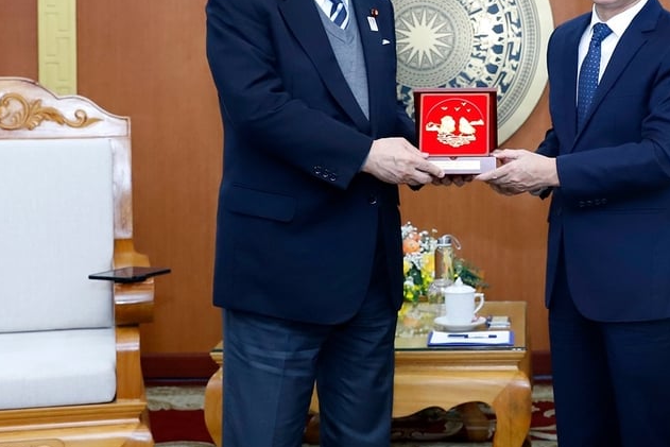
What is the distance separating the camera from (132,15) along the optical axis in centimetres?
485

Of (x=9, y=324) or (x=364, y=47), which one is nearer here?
(x=364, y=47)

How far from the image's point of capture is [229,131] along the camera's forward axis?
7.58 ft

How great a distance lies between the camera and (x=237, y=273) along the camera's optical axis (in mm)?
2263

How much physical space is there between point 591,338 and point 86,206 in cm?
172

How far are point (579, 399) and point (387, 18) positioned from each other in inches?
33.3

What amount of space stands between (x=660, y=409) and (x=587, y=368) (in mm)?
164

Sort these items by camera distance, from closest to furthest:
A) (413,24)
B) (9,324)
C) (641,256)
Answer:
(641,256) → (9,324) → (413,24)

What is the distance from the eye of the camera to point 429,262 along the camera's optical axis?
12.0 feet

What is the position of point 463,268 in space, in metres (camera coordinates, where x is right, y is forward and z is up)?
(0.38, 3.52, -0.13)

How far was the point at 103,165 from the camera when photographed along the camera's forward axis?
349 cm

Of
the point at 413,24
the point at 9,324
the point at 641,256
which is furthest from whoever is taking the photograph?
the point at 413,24

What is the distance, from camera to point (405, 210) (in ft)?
15.9

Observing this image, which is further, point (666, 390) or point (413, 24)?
point (413, 24)

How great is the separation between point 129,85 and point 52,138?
1.39m

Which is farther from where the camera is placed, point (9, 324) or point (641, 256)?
point (9, 324)

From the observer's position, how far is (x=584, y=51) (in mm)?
2294

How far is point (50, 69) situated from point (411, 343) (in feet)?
7.83

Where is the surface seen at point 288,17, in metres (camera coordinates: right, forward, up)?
(-0.09, 2.21, 0.38)

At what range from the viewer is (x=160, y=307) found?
16.2 feet

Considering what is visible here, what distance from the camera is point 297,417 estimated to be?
2.34 metres

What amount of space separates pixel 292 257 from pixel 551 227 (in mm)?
517

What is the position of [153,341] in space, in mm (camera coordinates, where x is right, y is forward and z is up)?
(-744, 4973, -486)
